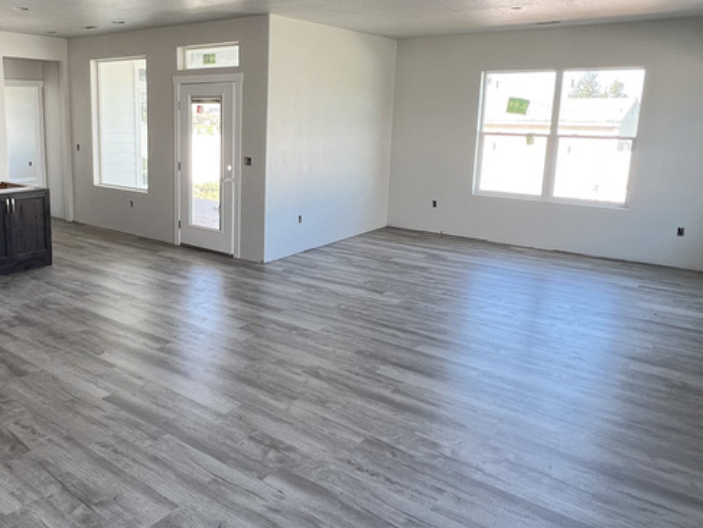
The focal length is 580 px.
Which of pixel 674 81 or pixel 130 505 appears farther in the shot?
pixel 674 81

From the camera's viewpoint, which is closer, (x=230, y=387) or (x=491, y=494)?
(x=491, y=494)

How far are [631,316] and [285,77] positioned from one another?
3892 millimetres

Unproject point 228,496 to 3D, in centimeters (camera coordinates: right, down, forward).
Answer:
(-58, 103, 263)

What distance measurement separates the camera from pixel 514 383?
4.11 meters

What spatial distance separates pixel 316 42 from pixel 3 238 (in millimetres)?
4062

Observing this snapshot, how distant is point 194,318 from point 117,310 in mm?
677

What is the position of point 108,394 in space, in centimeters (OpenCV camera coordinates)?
(-148, 79, 334)

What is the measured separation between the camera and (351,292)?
224 inches

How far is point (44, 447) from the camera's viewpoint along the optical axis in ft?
9.04

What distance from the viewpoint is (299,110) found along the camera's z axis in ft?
21.3

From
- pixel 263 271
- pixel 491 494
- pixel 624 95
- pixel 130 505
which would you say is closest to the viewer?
pixel 130 505

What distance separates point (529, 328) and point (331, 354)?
1.75m

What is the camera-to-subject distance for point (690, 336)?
17.2 feet

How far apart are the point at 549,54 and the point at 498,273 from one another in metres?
2.78

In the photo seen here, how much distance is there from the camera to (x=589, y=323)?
17.6 feet

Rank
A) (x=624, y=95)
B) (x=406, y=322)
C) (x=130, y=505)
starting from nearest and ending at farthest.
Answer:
(x=130, y=505), (x=406, y=322), (x=624, y=95)

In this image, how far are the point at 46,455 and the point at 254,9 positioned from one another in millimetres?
4478

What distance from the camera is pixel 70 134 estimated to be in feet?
25.2

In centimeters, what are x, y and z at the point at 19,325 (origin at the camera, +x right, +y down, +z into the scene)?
(-263, 50, 417)

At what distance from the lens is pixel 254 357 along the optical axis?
406cm

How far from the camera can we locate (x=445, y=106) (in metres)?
8.07
